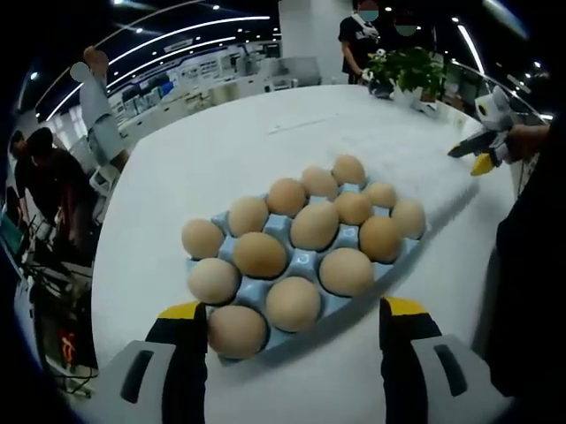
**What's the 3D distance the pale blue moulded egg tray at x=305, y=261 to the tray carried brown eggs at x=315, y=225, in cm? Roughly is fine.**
About 3 cm

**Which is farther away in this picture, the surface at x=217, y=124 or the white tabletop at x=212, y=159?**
The surface at x=217, y=124

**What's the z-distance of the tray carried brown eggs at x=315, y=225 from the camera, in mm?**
About 156 mm

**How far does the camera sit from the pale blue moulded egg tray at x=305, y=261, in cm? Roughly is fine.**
About 15 cm

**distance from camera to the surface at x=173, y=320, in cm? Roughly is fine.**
About 7 cm

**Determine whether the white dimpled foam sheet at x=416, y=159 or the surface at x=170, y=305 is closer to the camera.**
The surface at x=170, y=305

